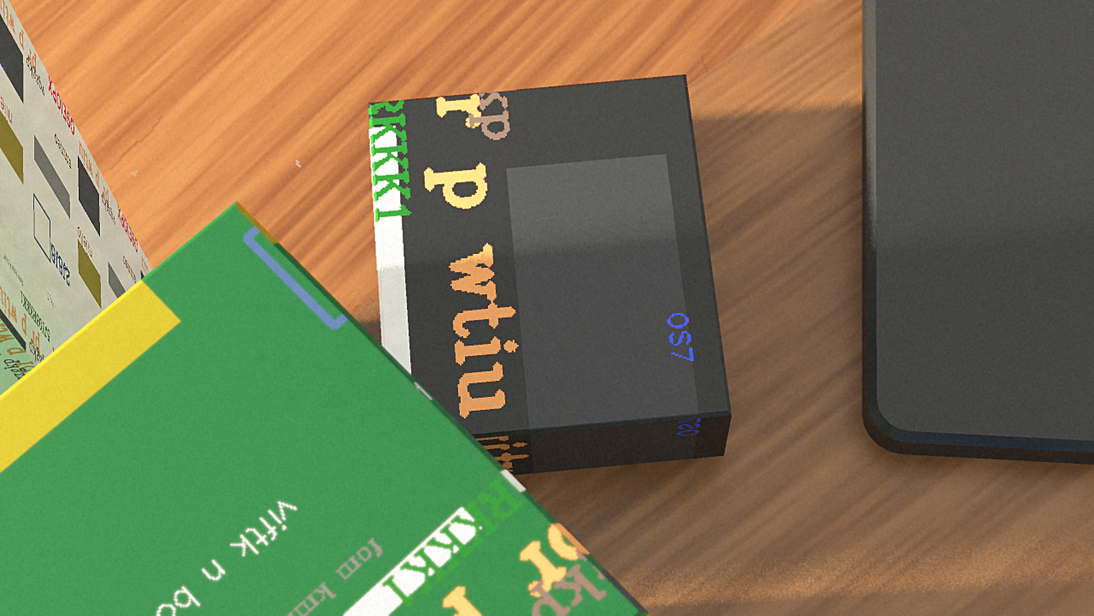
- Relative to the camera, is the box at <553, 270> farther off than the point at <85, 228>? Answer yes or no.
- yes
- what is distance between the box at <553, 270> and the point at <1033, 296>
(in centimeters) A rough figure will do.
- 11 cm
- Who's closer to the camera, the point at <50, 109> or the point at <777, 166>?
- the point at <50, 109>
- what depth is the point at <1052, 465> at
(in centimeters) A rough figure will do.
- 42 cm
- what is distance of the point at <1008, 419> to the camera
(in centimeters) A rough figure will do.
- 41 cm
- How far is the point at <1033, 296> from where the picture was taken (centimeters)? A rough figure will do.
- 42 cm
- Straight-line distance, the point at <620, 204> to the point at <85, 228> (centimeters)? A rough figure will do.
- 12 cm
